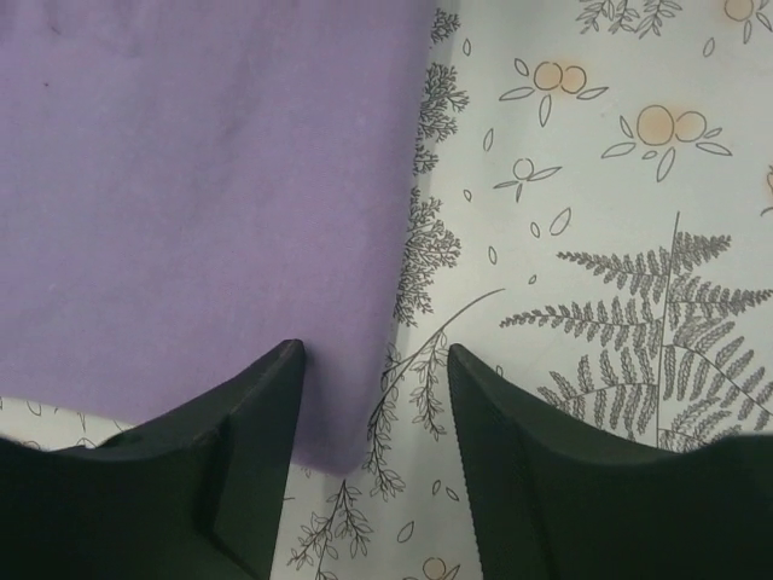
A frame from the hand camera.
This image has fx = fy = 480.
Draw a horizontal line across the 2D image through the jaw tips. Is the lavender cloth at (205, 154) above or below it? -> In the 2D image, the lavender cloth at (205, 154) is above the jaw tips.
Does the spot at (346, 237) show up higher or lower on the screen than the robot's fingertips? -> The spot at (346, 237) is higher in the image.
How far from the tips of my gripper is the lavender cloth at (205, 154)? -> It's 95 mm.
